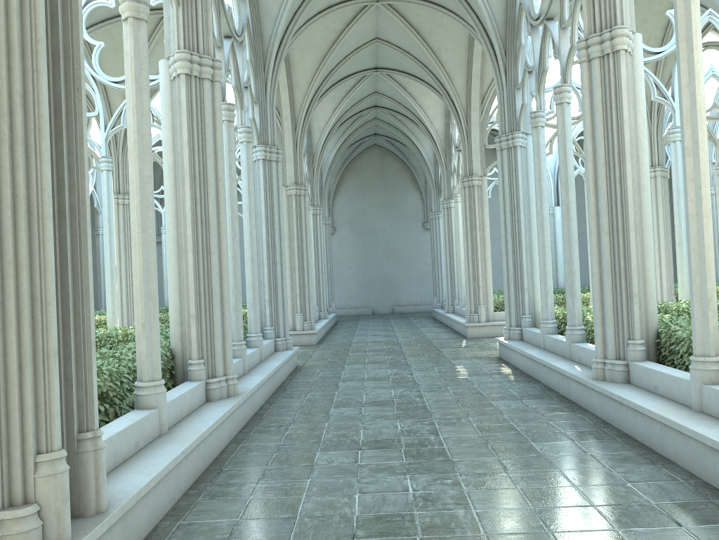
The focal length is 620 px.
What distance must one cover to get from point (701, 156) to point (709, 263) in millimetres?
867

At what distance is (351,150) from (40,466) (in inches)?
998

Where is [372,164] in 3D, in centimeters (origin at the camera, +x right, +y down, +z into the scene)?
(60, -488, 2875)

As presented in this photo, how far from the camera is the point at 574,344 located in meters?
8.22

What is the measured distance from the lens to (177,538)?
387 centimetres

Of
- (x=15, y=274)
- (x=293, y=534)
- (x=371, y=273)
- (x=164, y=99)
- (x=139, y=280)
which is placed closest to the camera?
(x=15, y=274)

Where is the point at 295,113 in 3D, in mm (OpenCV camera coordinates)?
(-1632, -3969, 15819)

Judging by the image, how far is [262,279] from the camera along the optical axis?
11.2 metres

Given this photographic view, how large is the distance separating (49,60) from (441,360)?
9316mm

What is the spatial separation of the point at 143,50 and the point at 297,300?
35.6ft

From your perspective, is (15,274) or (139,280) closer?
(15,274)

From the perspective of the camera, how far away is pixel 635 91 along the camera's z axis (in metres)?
6.67

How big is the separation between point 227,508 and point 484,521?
70.1 inches

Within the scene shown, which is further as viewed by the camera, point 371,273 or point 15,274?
point 371,273

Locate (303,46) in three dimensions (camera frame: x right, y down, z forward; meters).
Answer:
(-1.33, -5.35, 14.89)

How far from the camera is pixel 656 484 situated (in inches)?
175

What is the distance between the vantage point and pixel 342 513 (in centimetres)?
417

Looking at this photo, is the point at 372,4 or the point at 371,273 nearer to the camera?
the point at 372,4

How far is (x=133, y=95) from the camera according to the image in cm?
515

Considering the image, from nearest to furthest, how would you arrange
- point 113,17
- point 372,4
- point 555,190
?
point 113,17 < point 372,4 < point 555,190

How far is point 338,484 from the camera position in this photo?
4.78 metres

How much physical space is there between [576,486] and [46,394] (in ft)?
11.6

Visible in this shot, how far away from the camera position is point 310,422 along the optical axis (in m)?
6.92
